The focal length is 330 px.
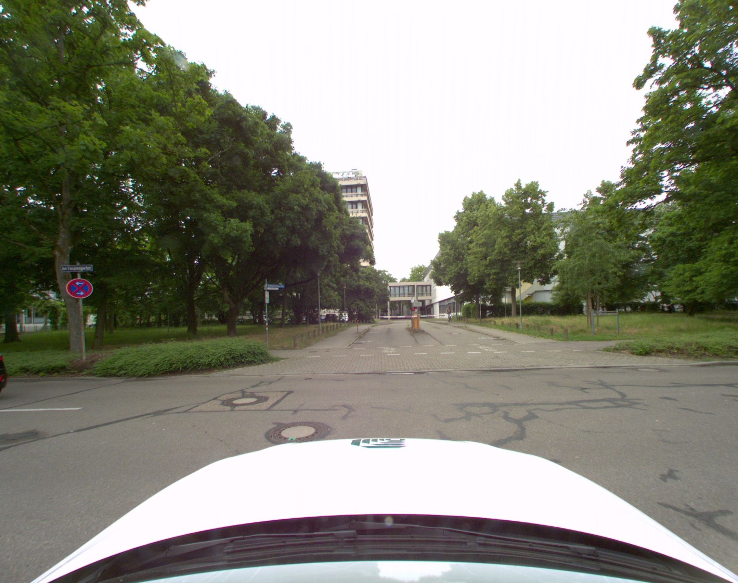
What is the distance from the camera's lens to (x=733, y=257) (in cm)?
1742

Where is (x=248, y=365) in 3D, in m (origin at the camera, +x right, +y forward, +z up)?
(-3.93, 10.80, -2.41)

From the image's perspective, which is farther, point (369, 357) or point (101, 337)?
point (101, 337)

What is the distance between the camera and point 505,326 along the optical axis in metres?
23.1

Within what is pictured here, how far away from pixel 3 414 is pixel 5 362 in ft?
5.23

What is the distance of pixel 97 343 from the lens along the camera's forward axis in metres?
17.2

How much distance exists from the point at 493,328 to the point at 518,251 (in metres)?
8.03

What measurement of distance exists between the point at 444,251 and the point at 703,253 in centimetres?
1926

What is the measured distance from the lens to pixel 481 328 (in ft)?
79.3

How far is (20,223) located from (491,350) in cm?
1846

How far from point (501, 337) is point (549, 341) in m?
2.80

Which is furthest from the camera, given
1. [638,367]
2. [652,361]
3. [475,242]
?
[475,242]

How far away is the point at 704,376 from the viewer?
23.6ft

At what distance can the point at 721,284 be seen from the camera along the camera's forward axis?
1735 cm

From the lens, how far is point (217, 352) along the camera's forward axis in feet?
34.5

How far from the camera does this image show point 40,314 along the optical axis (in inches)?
1979

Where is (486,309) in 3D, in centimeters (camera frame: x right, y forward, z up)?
(1445, 4050, -224)

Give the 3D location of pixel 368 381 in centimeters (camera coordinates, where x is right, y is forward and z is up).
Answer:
(0, 770, -209)

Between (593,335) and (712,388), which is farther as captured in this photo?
(593,335)

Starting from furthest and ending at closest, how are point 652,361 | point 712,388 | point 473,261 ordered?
point 473,261
point 652,361
point 712,388

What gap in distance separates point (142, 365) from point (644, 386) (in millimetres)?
12496

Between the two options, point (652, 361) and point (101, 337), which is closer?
point (652, 361)

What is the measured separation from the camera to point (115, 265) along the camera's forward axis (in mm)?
15961
